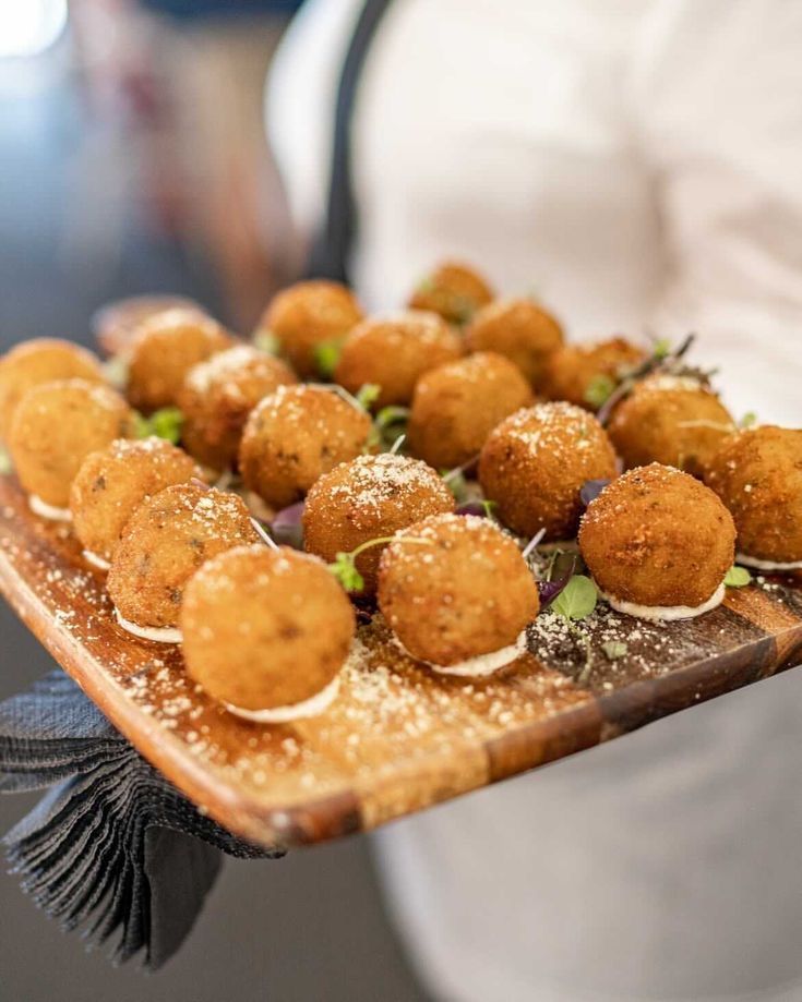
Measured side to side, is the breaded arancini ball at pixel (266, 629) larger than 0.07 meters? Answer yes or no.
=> no
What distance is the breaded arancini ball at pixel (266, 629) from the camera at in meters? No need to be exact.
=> About 0.37 meters.
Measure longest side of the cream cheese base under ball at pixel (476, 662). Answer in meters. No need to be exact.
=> I'd put the cream cheese base under ball at pixel (476, 662) at 0.03 meters.
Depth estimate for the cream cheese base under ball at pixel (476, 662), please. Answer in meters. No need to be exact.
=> Roughly 0.40 meters from the viewpoint.
